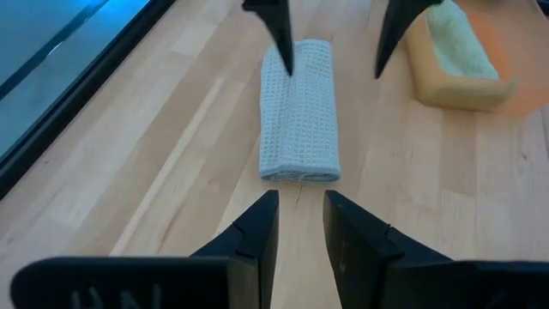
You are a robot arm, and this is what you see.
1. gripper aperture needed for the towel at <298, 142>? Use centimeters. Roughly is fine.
about 10 centimeters
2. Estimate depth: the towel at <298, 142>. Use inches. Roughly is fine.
about 13 inches
